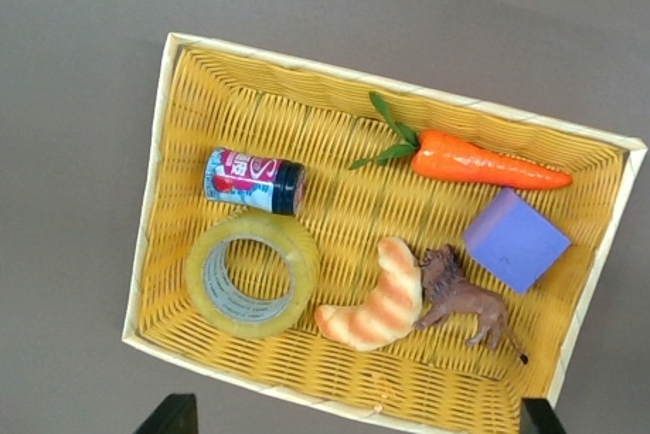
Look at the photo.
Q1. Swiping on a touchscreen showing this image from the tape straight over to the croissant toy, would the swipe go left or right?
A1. right

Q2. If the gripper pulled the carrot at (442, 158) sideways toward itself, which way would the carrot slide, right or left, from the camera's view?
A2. left

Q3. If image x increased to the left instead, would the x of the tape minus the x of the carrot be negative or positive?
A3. positive

